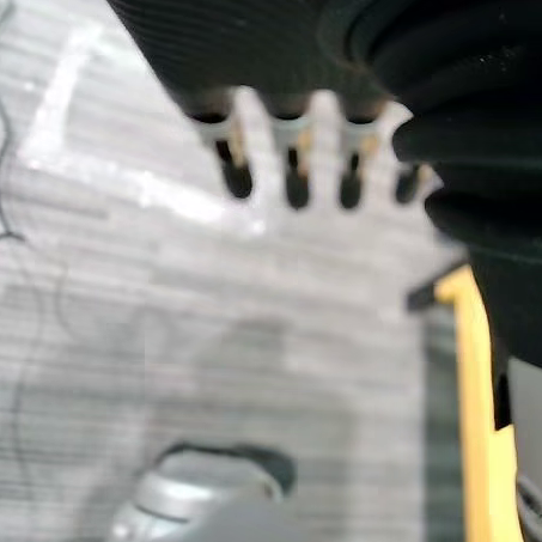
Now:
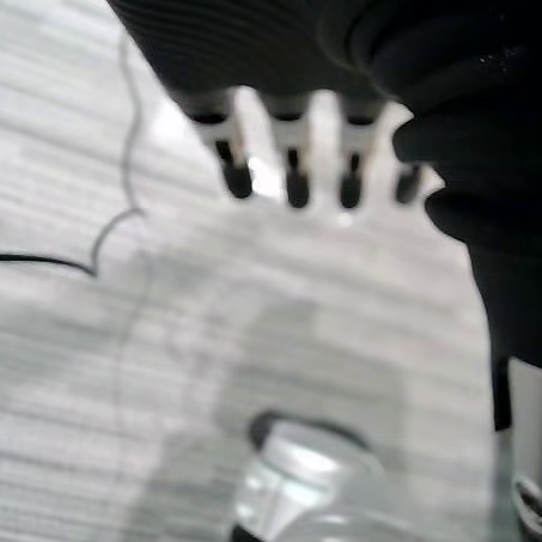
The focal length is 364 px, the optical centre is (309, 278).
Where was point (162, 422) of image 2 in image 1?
[57, 474]
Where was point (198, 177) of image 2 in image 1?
[79, 199]
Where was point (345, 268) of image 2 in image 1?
[257, 279]
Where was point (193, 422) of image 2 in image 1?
[95, 468]
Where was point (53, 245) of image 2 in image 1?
out of view
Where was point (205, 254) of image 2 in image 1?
[97, 280]
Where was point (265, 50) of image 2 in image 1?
on the gripper
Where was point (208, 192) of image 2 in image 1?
[97, 212]
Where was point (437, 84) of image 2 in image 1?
on the gripper
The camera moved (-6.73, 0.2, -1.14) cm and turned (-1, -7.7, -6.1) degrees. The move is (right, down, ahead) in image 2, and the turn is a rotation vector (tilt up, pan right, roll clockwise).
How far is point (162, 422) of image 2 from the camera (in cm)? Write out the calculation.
Match in image 1: (57, 474)
Lens distortion: small
Corrected for the turn = (57, 474) rotated by (1, 7.7, 6.1) degrees = (108, 428)
Parallax in x = 108 - 162 = -54 px
Pixels from centre = 108 - 309 = -201 px
Depth = (focal length * move right - pixels from centre * move ahead) / parallax = (364 * (-6.73) - (-201) * (-1.14)) / (-54) = (-2449.72 - 229.14) / (-54) = -2678.86 / (-54) = 49.6 cm
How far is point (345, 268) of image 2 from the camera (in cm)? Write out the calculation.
Match in image 1: (257, 279)
Lens distortion: small
Corrected for the turn = (257, 279) rotated by (1, 7.7, 6.1) degrees = (307, 270)
Parallax in x = 307 - 345 = -38 px
Pixels from centre = 307 - 309 = -2 px
Depth = (focal length * move right - pixels from centre * move ahead) / parallax = (364 * (-6.73) - (-2) * (-1.14)) / (-38) = (-2449.72 - 2.28) / (-38) = -2452 / (-38) = 64.5 cm
